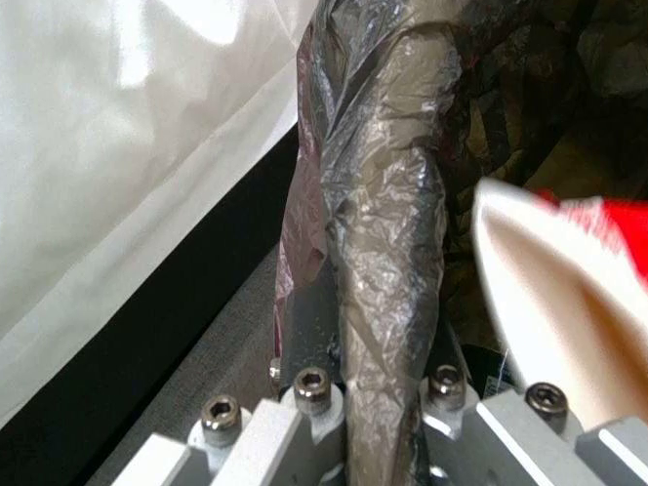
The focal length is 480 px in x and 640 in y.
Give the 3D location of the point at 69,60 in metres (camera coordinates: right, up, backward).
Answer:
(-0.137, 0.074, -0.253)

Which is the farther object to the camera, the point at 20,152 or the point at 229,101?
the point at 229,101

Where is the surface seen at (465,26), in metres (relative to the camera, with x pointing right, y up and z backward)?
(0.040, 0.046, -0.135)

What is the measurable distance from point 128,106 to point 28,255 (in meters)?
0.08

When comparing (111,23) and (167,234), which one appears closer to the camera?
(111,23)

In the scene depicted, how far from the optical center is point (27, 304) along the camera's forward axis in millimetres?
266

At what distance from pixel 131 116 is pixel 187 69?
0.04m

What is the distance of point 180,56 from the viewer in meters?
0.30

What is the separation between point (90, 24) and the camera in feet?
0.85

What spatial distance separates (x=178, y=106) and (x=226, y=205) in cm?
8.6

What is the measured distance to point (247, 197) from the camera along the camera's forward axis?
0.40 meters

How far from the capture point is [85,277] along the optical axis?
29.2 cm

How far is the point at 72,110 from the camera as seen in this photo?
25.8 cm

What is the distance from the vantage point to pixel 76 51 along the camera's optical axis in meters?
0.26

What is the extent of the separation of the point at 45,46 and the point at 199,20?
0.311ft

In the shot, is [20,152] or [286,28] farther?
[286,28]

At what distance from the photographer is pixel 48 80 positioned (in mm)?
246

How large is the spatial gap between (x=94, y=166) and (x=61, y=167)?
18 mm

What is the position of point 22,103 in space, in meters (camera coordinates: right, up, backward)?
(-0.154, 0.053, -0.239)

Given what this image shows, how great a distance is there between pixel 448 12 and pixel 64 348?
0.28 m

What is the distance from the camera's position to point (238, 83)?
1.121 ft
